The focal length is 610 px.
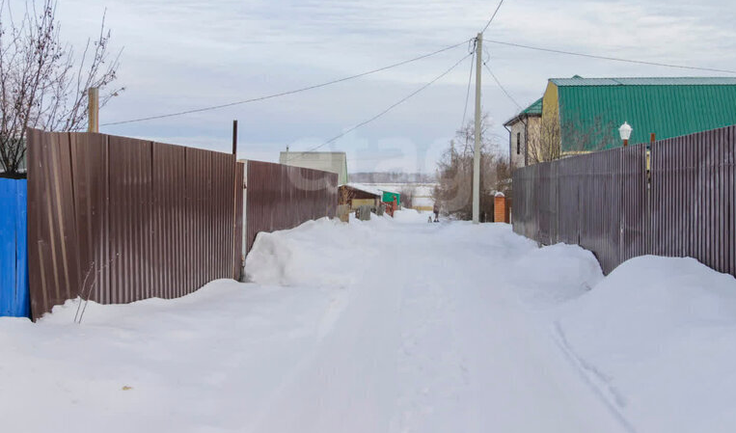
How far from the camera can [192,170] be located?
29.3 feet

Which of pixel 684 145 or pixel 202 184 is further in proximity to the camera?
pixel 202 184

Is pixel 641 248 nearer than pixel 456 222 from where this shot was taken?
Yes

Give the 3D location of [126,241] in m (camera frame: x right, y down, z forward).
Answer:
(-2.76, 0.28, 7.08)

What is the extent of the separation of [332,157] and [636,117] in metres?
40.7

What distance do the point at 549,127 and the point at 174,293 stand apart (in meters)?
24.0

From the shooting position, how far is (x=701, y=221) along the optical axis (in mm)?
7162

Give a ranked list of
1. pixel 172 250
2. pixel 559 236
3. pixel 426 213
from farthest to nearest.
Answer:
pixel 426 213
pixel 559 236
pixel 172 250

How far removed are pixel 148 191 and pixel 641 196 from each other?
705 centimetres

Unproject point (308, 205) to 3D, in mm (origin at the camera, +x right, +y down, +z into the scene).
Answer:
(-1687, -305, 17272)

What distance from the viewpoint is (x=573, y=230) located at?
12.9 metres

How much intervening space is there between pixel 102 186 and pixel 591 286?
753 centimetres

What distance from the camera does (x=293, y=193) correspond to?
15.1 metres

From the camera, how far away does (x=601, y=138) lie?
30.0 m

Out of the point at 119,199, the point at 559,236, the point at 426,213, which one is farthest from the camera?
the point at 426,213

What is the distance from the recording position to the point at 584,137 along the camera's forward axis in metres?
29.3

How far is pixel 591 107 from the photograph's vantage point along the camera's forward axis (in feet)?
101

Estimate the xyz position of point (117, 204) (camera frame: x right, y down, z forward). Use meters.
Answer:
(-2.80, -0.13, 6.92)

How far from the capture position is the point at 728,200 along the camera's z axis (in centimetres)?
657

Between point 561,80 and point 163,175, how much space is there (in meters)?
29.6

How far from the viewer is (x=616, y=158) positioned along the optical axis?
1024 centimetres

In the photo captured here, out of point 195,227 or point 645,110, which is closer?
point 195,227

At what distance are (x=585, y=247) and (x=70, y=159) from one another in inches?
365
